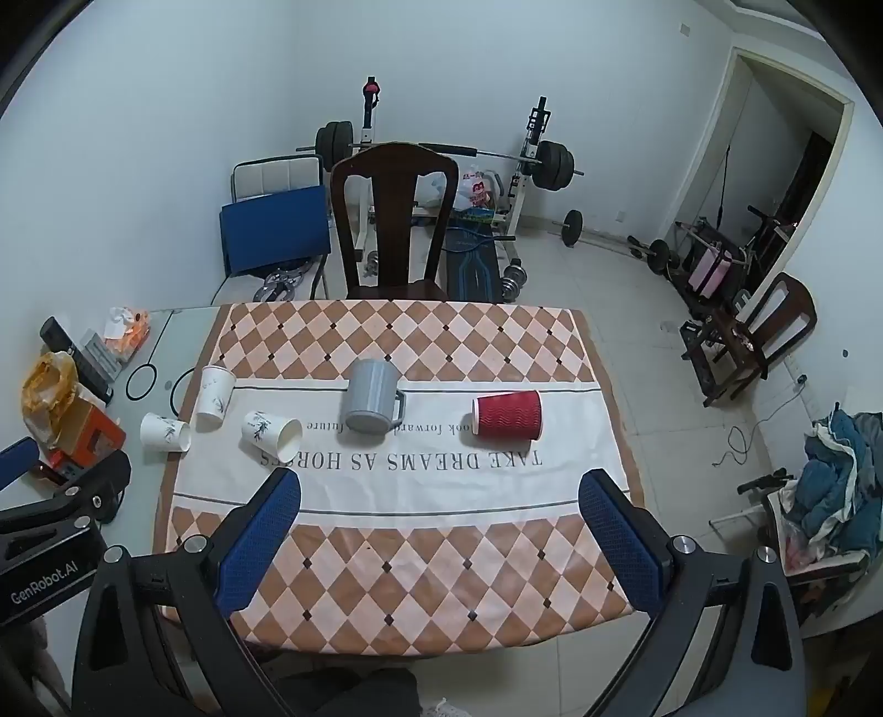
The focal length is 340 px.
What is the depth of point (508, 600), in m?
0.386
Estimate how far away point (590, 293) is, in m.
1.926
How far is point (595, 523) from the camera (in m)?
0.094
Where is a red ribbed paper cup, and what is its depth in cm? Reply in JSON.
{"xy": [508, 415], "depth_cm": 49.2}
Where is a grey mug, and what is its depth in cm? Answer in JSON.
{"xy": [373, 396], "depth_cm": 47.6}
